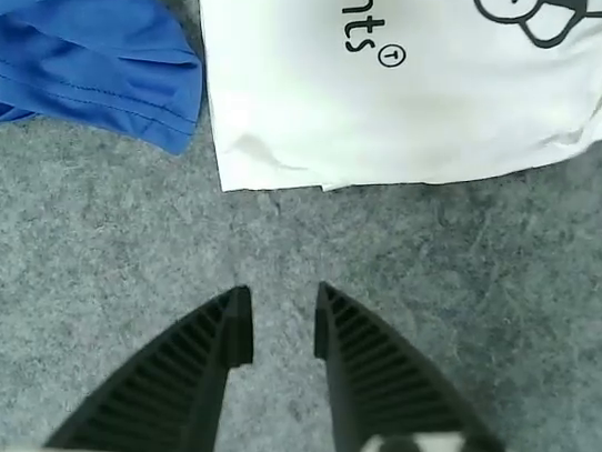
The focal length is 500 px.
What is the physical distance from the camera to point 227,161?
24.4 cm

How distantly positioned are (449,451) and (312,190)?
0.579 feet

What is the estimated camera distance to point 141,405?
0.09 meters

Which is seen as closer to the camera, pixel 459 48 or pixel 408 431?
pixel 408 431

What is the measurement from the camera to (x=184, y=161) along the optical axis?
0.805ft

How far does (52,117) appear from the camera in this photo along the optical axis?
9.66 inches

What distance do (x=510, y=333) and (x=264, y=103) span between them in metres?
0.17

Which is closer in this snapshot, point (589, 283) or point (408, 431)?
point (408, 431)

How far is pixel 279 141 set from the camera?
0.793 ft

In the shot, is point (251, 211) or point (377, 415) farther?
point (251, 211)

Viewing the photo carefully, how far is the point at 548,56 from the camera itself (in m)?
0.23

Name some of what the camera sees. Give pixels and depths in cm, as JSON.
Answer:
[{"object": "white shirt", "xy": [395, 94], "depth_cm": 23.6}, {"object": "blue shirt", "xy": [51, 49], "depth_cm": 22.0}]

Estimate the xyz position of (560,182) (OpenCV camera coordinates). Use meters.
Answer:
(0.121, -0.020, 0.240)

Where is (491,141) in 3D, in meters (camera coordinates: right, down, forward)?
(0.089, -0.039, 0.238)

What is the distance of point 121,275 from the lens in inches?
10.07

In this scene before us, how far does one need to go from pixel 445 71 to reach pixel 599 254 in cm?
11.4

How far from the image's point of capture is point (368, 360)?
104mm

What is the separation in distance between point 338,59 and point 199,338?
16.6 cm
